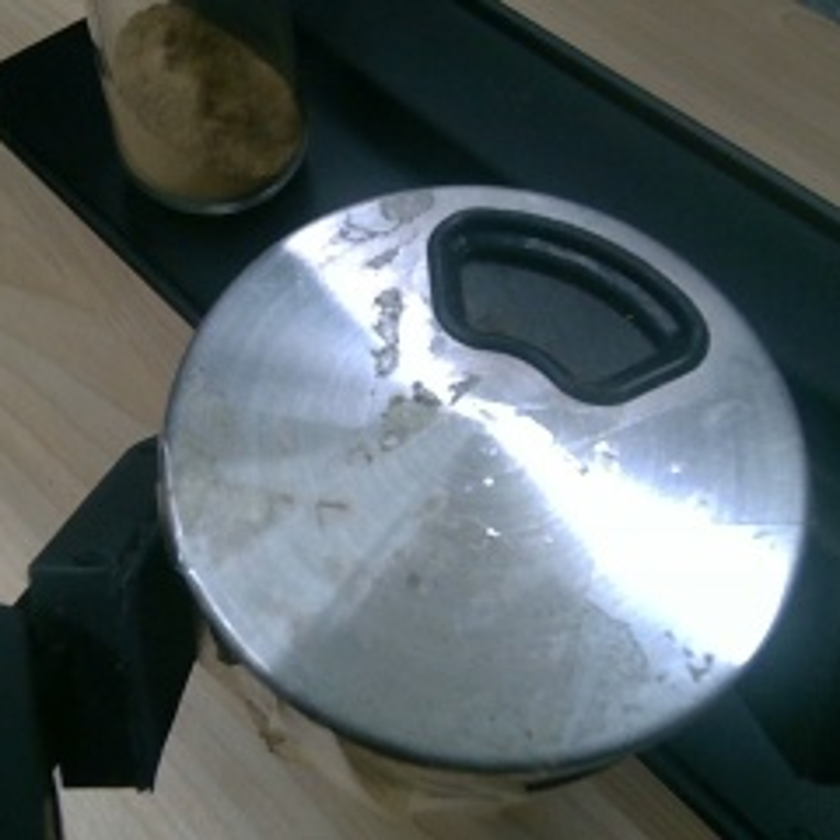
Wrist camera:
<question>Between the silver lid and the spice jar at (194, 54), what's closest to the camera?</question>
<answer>The silver lid sits closer.</answer>
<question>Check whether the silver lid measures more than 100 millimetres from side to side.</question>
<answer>no</answer>
